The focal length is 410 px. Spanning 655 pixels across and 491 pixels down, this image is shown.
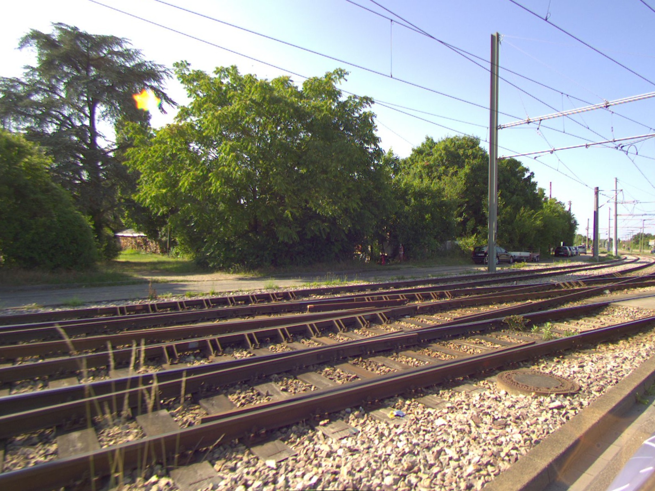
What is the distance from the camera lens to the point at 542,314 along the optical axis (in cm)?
862

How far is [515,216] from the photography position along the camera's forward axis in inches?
1563

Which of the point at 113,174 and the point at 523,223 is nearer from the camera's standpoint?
the point at 113,174

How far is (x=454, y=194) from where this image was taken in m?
37.3

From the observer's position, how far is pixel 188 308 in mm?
8973

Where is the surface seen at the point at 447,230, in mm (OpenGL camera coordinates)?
(9591, 1132, -32425)

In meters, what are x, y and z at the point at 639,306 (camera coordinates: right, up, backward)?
(7.38, -1.40, -9.58)

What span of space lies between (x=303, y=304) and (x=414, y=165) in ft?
128

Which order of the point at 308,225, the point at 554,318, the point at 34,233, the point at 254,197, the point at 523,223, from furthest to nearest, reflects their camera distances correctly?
the point at 523,223 > the point at 254,197 > the point at 308,225 > the point at 34,233 > the point at 554,318

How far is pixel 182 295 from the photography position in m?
10.7

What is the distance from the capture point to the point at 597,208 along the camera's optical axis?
40.6 meters

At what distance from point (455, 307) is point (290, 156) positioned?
11.3 m

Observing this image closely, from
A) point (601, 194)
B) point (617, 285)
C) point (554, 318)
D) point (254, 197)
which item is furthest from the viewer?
point (601, 194)

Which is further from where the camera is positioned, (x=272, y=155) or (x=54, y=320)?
(x=272, y=155)

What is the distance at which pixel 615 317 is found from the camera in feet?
29.7

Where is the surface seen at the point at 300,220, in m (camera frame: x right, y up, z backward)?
(-1.36, 1.20, -20.54)

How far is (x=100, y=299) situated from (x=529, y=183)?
43.1 meters

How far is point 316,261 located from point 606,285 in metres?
13.0

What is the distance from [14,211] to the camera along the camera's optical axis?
13529 mm

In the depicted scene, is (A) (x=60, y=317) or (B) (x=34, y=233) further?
(B) (x=34, y=233)

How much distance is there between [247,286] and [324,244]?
9.78 metres

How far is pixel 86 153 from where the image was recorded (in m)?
24.6

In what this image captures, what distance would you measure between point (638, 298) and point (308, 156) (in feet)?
42.1
